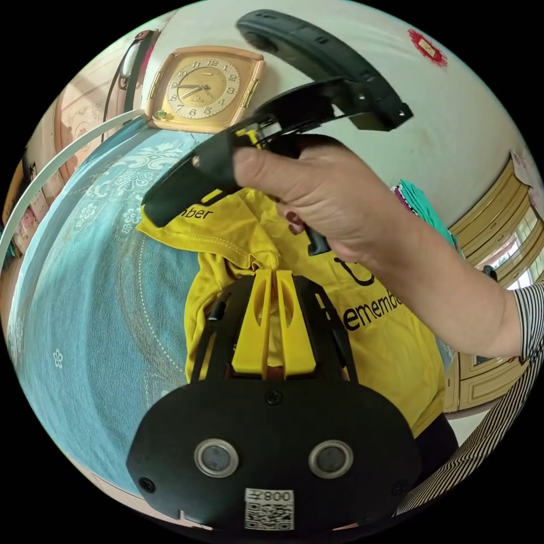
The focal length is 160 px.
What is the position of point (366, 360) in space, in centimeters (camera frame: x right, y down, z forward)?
(16.2, 14.6, 23.3)

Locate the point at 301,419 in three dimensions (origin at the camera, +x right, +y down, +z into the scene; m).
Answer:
(0.009, 0.047, 0.040)

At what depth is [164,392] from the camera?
0.12 metres

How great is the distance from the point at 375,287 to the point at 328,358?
0.35 metres

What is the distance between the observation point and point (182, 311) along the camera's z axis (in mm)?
175

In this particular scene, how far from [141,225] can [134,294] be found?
114mm

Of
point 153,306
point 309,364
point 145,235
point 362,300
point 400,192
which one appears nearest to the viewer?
point 309,364

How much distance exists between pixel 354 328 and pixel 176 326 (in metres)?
0.28

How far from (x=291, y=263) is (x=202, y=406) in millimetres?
241

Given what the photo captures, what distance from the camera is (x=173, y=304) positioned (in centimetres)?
17.4

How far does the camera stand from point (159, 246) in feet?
0.65

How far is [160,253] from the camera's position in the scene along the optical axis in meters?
0.20

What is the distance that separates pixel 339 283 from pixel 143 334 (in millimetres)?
319

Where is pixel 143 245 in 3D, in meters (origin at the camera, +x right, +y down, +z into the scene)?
(-0.199, -0.049, 0.190)

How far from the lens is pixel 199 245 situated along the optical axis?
0.622 feet

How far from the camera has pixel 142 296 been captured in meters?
0.16

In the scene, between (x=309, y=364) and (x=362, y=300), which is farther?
(x=362, y=300)

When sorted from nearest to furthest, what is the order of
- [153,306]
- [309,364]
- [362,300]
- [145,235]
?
1. [309,364]
2. [153,306]
3. [145,235]
4. [362,300]

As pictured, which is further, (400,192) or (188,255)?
(400,192)

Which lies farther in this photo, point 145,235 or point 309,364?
point 145,235

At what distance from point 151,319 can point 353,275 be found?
36.3cm

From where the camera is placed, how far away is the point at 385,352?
0.26 metres

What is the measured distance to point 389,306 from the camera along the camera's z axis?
1.078 ft
